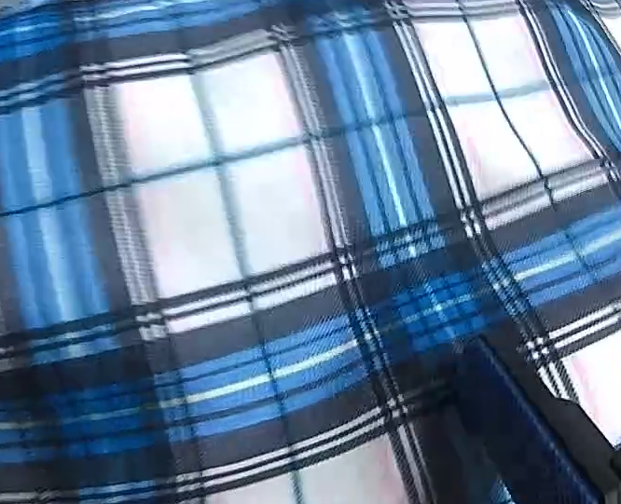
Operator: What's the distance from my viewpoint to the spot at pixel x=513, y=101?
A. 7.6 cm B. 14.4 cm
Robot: B. 14.4 cm
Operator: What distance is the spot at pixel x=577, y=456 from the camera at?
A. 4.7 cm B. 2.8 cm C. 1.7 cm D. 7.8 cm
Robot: D. 7.8 cm
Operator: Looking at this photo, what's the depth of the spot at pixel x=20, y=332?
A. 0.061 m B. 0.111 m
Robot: B. 0.111 m
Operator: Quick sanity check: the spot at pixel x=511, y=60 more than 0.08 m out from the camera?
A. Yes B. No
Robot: A. Yes
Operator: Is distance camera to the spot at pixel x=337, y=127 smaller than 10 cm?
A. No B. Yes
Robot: A. No
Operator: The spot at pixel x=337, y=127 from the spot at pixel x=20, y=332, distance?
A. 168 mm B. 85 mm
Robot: B. 85 mm
